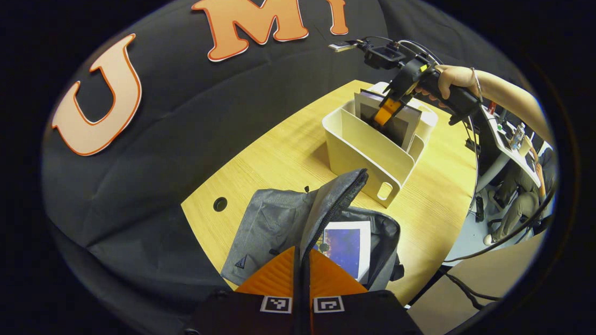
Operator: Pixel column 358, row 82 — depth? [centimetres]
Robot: 87.9
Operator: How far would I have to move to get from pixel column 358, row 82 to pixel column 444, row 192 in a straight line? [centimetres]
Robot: 83.5
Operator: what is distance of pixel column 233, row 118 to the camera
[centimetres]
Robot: 51.1
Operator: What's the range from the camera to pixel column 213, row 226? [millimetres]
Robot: 473
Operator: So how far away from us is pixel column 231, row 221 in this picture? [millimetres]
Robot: 474
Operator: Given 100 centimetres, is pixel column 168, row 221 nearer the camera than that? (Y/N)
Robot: Y.
